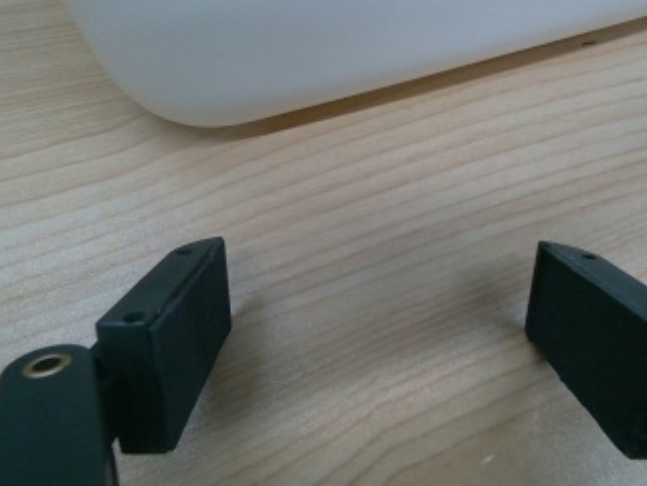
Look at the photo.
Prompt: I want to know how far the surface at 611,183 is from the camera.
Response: 4.9 inches

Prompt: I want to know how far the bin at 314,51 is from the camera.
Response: 4.4 inches

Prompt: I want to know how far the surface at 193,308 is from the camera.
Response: 3.0 inches

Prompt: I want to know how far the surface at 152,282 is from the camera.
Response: 3.0 inches

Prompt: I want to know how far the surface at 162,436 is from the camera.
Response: 2.6 inches

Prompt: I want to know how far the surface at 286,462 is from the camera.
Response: 3.7 inches

